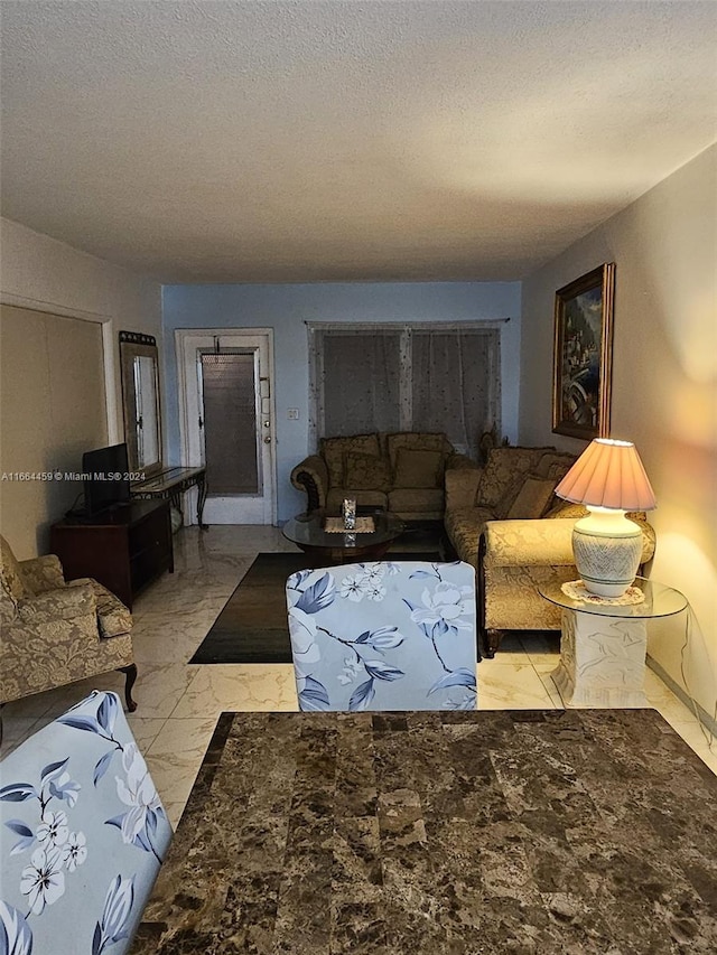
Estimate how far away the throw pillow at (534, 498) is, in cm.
447.3
